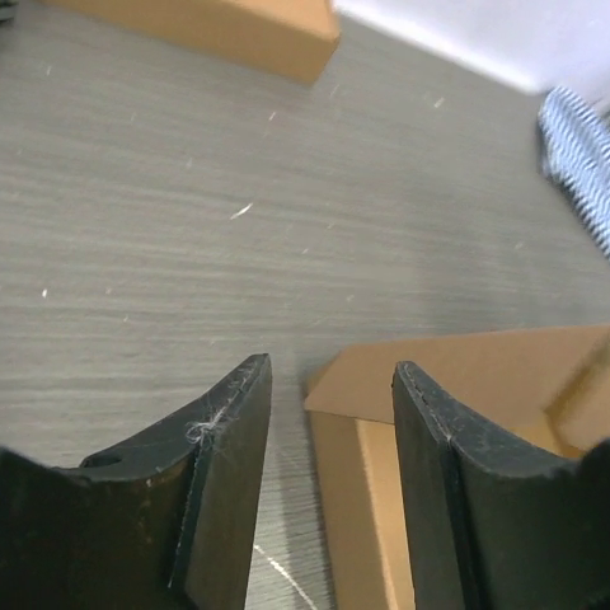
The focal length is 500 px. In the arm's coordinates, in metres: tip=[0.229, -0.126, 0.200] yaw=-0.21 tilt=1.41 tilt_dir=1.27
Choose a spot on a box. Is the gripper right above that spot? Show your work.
Box: at (569, 386)
Going straight down, the gripper lands at: (173, 472)
Offset right in the image ~ 0.084 m
Offset up in the image ~ 0.001 m
Image right, in the arm's axes = (cos(yaw), sin(yaw)) = (cos(-0.21), sin(-0.21)) = (0.978, -0.208)
Image up, in the arm's axes = (-sin(yaw), cos(yaw)) = (0.208, 0.978)
Move = offset right * image right + offset up * image up = 0.084 * (0.978, -0.208) + 0.001 * (0.208, 0.978) = (0.082, -0.016) m
New position = tip + move = (0.229, -0.126) + (0.082, -0.016) = (0.311, -0.142) m
Distance to move = sqrt(0.082**2 + (-0.016)**2) = 0.084 m
Lined up (within 0.02 m)? 0.084 >= 0.02, so no
